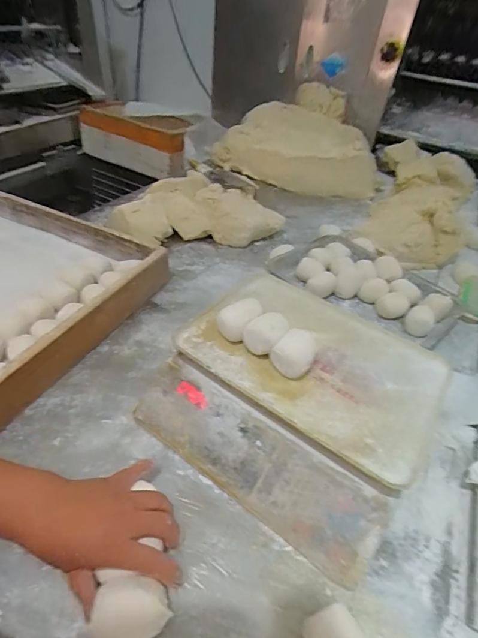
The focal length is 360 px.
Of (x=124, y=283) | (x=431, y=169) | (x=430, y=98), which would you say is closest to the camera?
(x=124, y=283)

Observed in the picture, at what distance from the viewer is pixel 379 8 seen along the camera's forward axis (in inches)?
47.72

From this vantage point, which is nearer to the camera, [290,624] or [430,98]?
[290,624]

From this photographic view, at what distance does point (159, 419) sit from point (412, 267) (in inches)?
27.83

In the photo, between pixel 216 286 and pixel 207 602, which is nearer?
pixel 207 602

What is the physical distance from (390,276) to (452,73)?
111.8cm

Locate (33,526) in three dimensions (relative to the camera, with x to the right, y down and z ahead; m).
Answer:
(-0.183, 0.185, 0.321)

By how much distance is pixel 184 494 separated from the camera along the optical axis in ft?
1.439

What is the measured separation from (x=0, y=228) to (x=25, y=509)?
2.435 ft

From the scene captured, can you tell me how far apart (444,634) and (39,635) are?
0.395 m

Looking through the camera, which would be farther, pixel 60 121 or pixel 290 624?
pixel 60 121

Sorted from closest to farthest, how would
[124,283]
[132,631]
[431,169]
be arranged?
[132,631]
[124,283]
[431,169]

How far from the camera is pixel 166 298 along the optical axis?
713mm

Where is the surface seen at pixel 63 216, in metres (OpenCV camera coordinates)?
(-0.380, -0.221, 0.777)

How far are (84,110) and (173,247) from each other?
1.252m

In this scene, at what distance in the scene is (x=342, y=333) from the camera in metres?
0.542

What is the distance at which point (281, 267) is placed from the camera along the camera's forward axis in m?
0.801

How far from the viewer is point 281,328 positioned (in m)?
0.491

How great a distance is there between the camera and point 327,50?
143.8 centimetres

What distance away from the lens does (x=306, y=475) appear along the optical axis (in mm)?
408

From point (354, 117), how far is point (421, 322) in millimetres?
1119

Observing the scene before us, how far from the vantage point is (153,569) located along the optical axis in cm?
34.1

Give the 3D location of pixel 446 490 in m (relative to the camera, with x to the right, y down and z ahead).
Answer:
(0.275, 0.228, 0.477)
